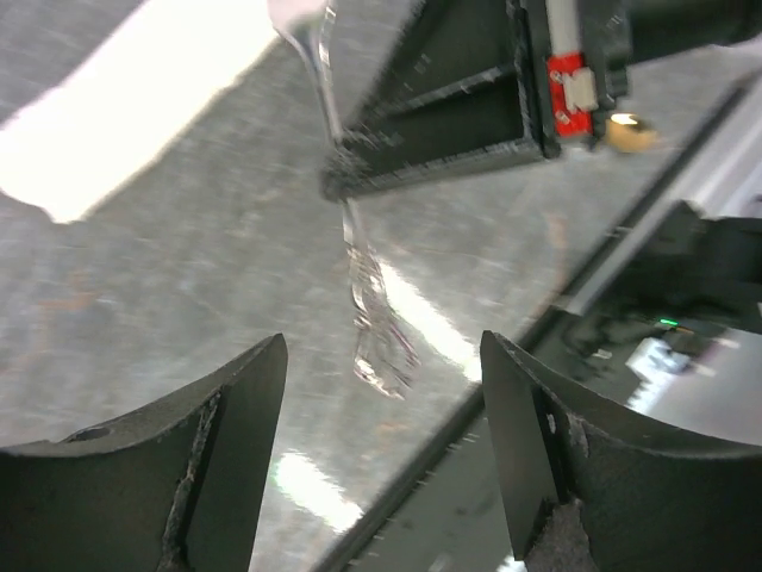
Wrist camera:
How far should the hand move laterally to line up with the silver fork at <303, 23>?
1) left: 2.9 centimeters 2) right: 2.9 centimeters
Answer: 1
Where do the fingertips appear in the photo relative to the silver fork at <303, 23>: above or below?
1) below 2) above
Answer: 1
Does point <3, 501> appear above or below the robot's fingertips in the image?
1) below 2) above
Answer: 1
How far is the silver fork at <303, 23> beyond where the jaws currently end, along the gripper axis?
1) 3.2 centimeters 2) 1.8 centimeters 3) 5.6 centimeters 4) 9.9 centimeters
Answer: 4
